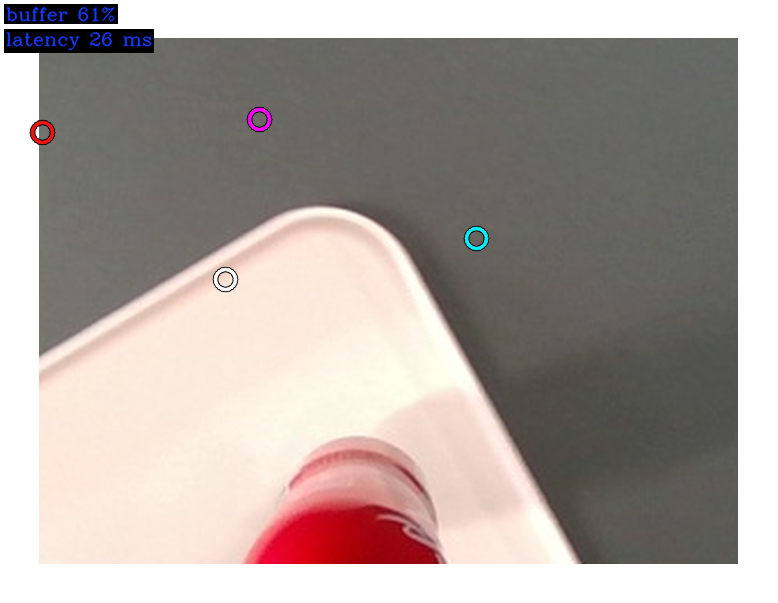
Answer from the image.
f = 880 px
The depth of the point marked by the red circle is 33.3 centimeters.
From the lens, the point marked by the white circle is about 33.7 centimeters away.
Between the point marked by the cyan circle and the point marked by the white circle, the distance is 9.6 centimeters.
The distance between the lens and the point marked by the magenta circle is 33.2 centimeters.
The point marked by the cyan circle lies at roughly 33.5 centimeters from the camera.
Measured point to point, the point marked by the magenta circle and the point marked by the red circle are 8.2 centimeters apart.
